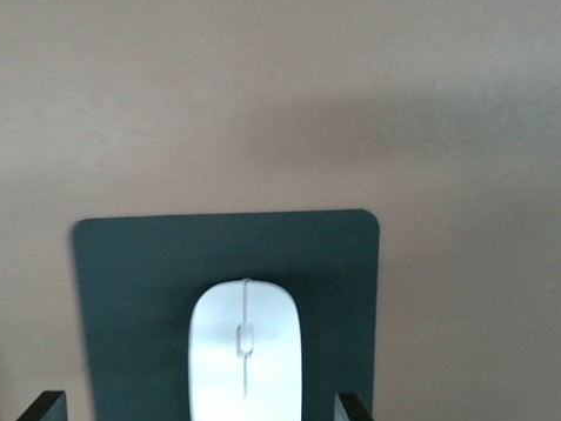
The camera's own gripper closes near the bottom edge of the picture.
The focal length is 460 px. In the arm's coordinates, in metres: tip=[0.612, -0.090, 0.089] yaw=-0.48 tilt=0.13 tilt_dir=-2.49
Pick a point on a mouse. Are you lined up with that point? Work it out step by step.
Mouse: at (245, 375)
Going straight down, the gripper lands at: (216, 340)
Gap right in the image ~ 0.015 m
Gap up in the image ~ -0.019 m
Image right, in the arm's axes = (cos(yaw), sin(yaw)) = (cos(-0.48), sin(-0.48)) = (0.887, -0.462)
Image up, in the arm's axes = (-sin(yaw), cos(yaw)) = (0.462, 0.887)
Move = gap right * image right + gap up * image up = 0.015 * (0.887, -0.462) + (-0.019) * (0.462, 0.887) = (0.005, -0.024) m
Goal = tip + move = (0.612, -0.090) + (0.005, -0.024) = (0.617, -0.114) m
Length of the move = sqrt(0.005**2 + (-0.024)**2) = 0.025 m
Lined up (within 0.02 m)? 0.025 >= 0.02, so no
